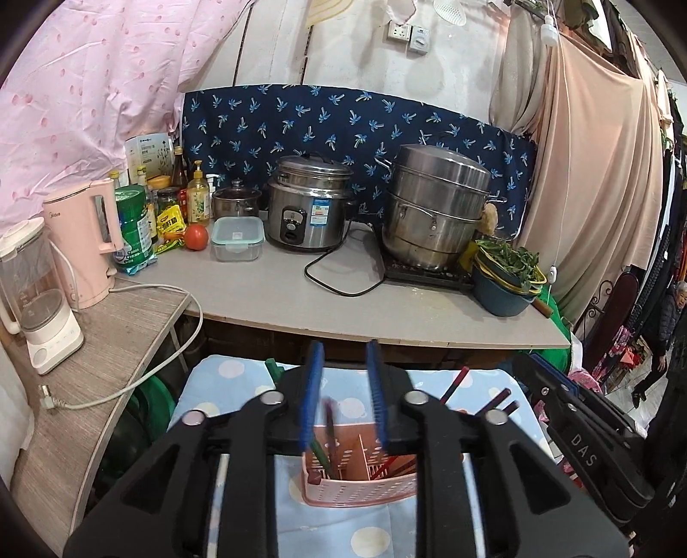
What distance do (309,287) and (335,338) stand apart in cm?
16.1

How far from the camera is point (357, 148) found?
86.6 cm

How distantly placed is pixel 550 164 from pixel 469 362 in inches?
32.48

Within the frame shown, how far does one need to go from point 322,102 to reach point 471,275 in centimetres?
76.1

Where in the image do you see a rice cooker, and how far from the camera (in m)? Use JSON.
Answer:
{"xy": [307, 206], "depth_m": 0.683}

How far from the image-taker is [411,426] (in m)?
0.067

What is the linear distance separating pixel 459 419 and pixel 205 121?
113.1 cm

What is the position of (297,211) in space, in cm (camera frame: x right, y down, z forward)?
(-12.6, -18.0, 68.6)

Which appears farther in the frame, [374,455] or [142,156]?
[142,156]

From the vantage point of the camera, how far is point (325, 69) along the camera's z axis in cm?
79.0

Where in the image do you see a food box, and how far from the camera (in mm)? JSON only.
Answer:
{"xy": [236, 238], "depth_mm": 640}

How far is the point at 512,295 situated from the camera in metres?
0.592

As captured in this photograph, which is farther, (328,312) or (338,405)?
(328,312)

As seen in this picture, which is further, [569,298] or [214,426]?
[569,298]

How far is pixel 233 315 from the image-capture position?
0.496 meters

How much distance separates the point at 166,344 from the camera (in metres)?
0.504

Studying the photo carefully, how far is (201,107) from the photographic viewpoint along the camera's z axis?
75.4 cm

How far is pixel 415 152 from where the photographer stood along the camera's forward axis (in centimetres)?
59.2

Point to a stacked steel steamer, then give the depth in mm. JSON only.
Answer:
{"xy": [434, 206], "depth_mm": 610}

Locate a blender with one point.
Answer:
(34, 292)

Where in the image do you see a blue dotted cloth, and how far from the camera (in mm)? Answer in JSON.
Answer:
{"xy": [232, 374], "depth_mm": 422}

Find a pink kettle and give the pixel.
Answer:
[82,241]

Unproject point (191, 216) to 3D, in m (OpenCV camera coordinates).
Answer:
(-0.511, -0.207, 0.762)
